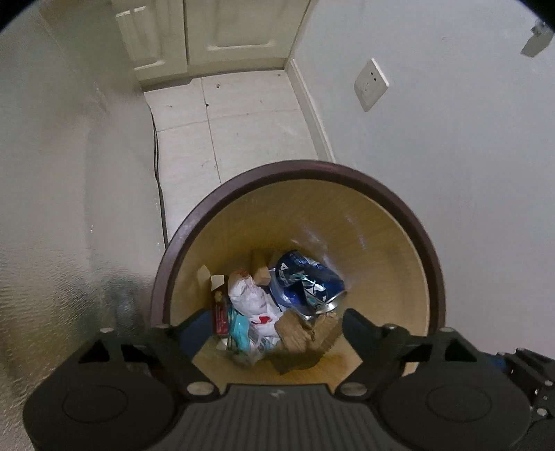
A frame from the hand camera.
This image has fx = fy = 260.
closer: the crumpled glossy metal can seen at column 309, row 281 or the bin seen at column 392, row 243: bin
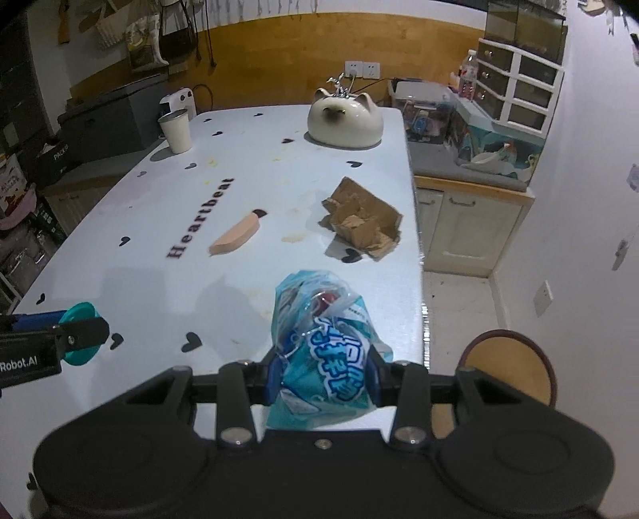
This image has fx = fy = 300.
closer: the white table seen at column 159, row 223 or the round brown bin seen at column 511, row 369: white table
